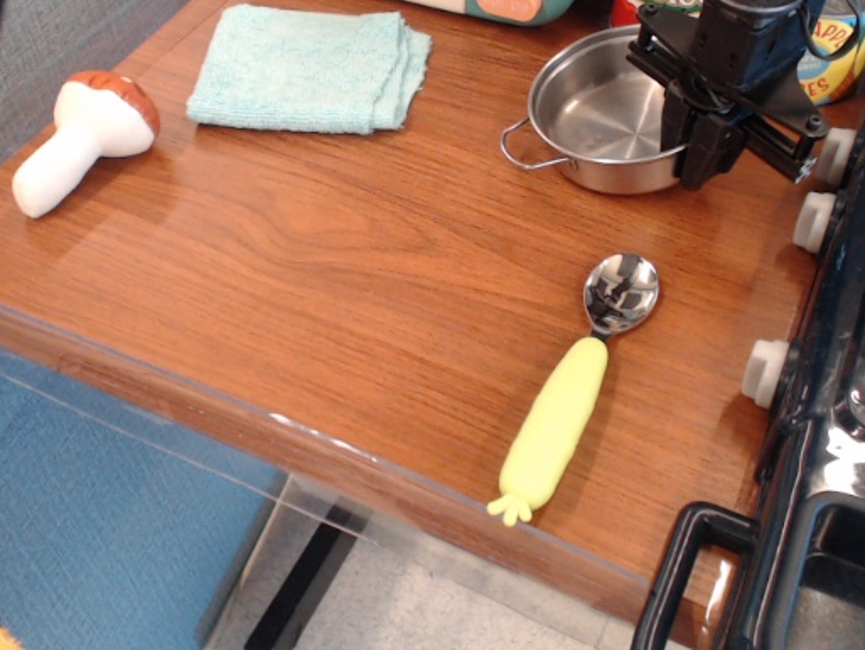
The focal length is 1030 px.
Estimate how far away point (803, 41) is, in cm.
44.0
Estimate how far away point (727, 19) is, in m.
0.413
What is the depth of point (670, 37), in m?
0.451
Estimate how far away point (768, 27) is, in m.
0.410
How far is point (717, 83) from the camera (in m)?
0.434
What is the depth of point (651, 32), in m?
0.471
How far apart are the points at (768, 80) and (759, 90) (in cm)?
0.8
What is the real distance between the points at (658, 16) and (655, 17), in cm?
0.2
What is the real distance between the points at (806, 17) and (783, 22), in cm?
1.8
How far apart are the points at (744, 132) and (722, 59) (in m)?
0.037
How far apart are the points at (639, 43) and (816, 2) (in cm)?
8.2
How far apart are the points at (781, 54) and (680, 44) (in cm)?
4.3
